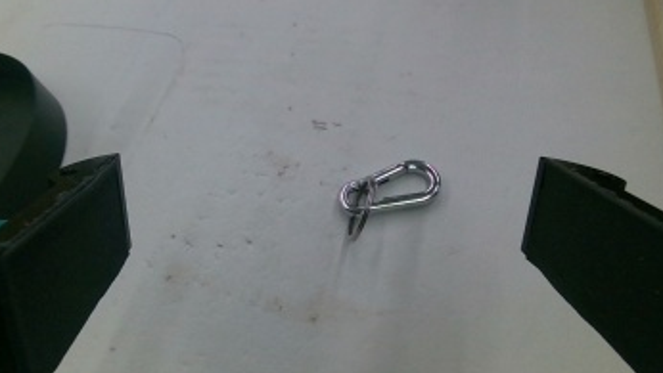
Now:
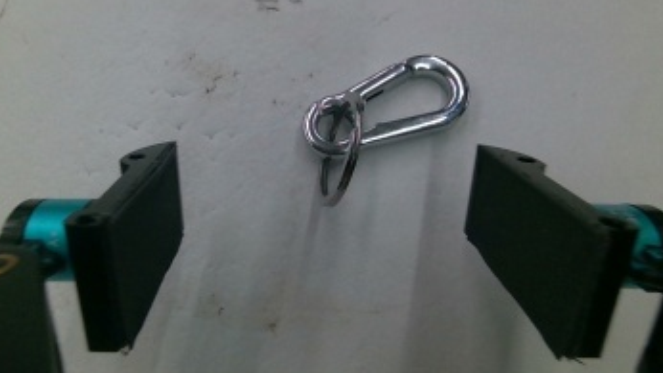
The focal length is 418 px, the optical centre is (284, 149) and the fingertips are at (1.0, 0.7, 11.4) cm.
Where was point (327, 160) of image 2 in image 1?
[353, 218]
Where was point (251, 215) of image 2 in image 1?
[304, 249]
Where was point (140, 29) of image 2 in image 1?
[239, 135]
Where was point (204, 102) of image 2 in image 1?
[277, 180]
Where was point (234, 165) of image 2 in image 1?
[294, 219]
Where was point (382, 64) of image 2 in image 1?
[389, 163]
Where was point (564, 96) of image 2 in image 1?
[501, 189]
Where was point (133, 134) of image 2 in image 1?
[230, 197]
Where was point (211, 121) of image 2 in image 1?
[281, 192]
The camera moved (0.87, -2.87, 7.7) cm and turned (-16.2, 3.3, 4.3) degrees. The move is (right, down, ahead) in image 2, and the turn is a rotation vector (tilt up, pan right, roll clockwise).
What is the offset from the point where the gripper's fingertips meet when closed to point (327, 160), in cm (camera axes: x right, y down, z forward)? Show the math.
In image 1: (353, 218)
Lens distortion: small
With the camera's turn undone = (353, 218) rotated by (16.2, -3.3, -4.3) degrees = (329, 95)
Disparity in y = 95 - 160 = -65 px
Pixels from centre = 95 - 149 = -54 px
Depth = (focal length * move down - pixels from centre * move ahead) / disparity = (418 * (-2.87) - (-54) * 7.7) / (-65) = (-1199.66 - (-415.8)) / (-65) = -783.86 / (-65) = 12.1 cm
Right of the camera = (x - centre x) * depth / focal length = (327 - 284) * 12.1 / 418 = 1.2 cm
Down from the camera = (y - centre y) * depth / focal length = (160 - 149) * 12.1 / 418 = 0.3 cm
Offset = (right, down, depth) - fingertips = (1.2, 0.3, 12.1) - (1.0, 0.7, 11.4) = (0.2, -0.4, 0.7) cm
Would closing now pinch that exact spot? maybe
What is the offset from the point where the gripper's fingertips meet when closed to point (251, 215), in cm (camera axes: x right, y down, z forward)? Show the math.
In image 1: (304, 249)
Lens distortion: small
With the camera's turn undone = (304, 249) rotated by (16.2, -3.3, -4.3) degrees = (282, 128)
Disparity in y = 128 - 215 = -87 px
Pixels from centre = 128 - 149 = -21 px
Depth = (focal length * move down - pixels from centre * move ahead) / disparity = (418 * (-2.87) - (-21) * 7.7) / (-87) = (-1199.66 - (-161.7)) / (-87) = -1037.96 / (-87) = 11.9 cm
Right of the camera = (x - centre x) * depth / focal length = (251 - 284) * 11.9 / 418 = -0.9 cm
Down from the camera = (y - centre y) * depth / focal length = (215 - 149) * 11.9 / 418 = 1.9 cm
Offset = (right, down, depth) - fingertips = (-0.9, 1.9, 11.9) - (1.0, 0.7, 11.4) = (-1.9, 1.2, 0.5) cm
Would closing now pinch that exact spot? maybe
